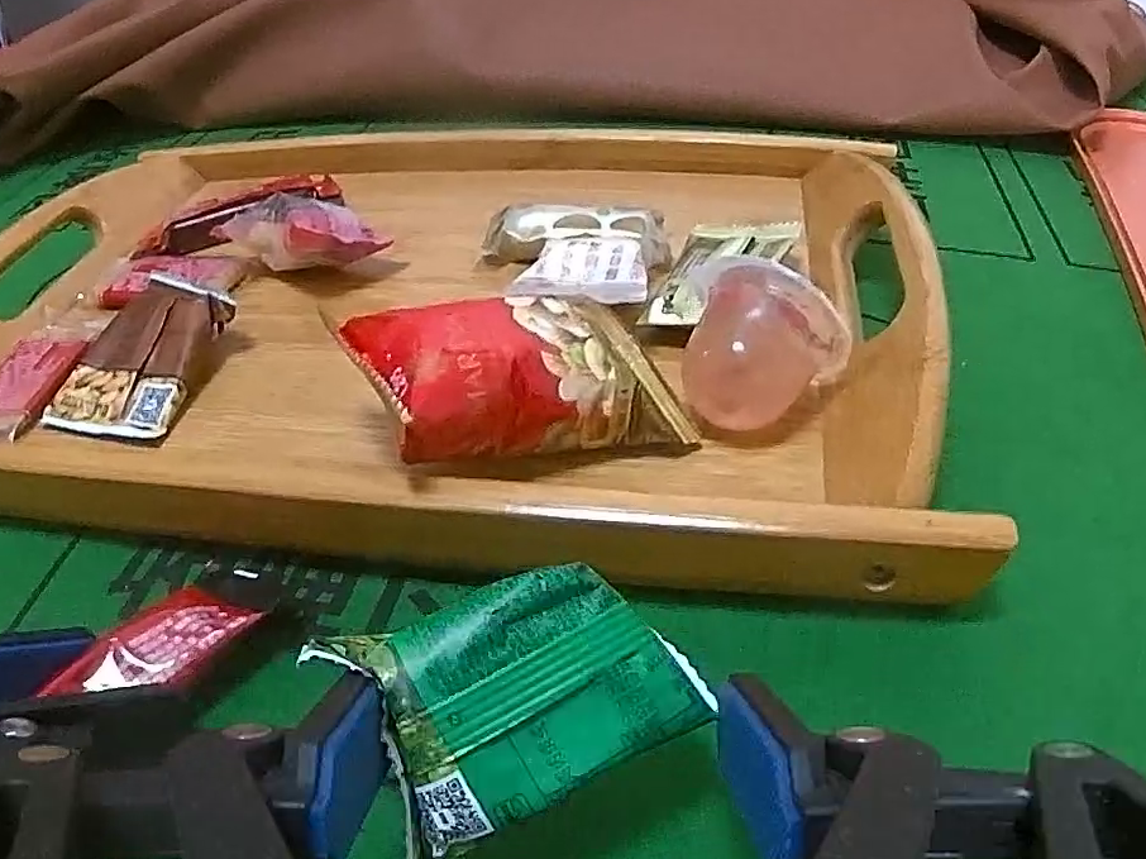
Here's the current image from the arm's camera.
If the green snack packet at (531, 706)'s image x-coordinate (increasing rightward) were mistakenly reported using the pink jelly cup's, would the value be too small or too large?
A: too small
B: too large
B
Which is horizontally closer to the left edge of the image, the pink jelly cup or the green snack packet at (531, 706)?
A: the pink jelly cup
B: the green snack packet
B
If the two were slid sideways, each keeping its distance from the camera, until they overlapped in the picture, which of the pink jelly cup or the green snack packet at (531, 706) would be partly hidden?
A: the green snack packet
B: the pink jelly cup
B
